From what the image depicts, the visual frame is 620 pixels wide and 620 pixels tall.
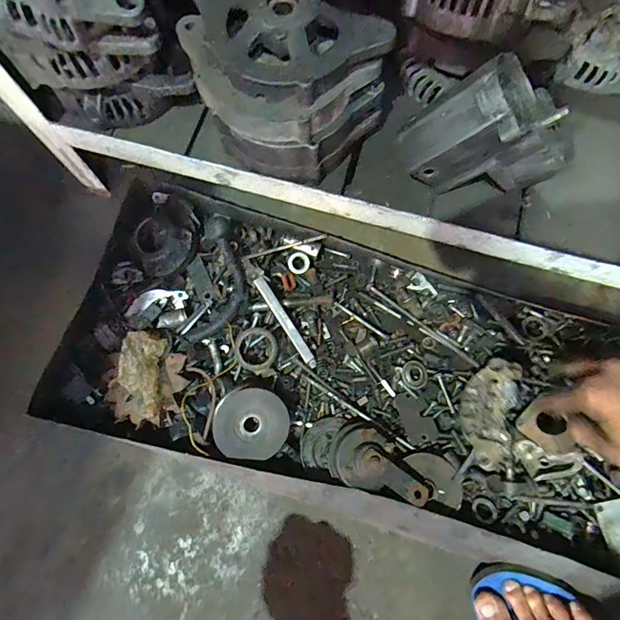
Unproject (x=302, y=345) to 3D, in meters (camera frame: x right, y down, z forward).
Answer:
(-0.009, 0.042, 0.477)

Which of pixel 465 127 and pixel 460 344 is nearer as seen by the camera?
pixel 465 127

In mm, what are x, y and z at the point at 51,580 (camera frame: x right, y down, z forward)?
(-288, 301, 445)

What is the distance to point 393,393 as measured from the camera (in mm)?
468

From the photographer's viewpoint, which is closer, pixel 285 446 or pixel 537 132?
pixel 537 132

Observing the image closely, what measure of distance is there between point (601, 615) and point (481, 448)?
242 mm

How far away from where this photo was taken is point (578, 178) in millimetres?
424

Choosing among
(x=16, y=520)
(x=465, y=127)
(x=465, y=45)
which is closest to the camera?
(x=465, y=127)

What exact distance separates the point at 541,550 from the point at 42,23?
669mm

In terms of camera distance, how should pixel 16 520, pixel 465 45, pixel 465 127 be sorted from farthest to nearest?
1. pixel 16 520
2. pixel 465 45
3. pixel 465 127

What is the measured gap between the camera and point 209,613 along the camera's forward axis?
0.43 m

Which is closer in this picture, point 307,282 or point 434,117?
point 434,117

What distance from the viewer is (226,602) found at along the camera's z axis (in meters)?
0.43

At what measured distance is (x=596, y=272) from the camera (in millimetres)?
397

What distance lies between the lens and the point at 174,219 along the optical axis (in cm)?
48.9

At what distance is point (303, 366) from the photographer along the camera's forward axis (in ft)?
1.56

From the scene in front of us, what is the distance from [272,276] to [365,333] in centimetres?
13.8

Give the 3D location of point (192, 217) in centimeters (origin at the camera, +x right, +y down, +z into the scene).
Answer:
(-14.8, -11.7, 50.4)

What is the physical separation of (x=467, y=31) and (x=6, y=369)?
73.2 centimetres

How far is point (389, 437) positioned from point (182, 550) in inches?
10.40

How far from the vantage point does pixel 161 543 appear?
1.485 feet

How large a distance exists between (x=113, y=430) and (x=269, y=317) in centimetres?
22.7

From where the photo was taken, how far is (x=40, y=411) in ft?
1.39
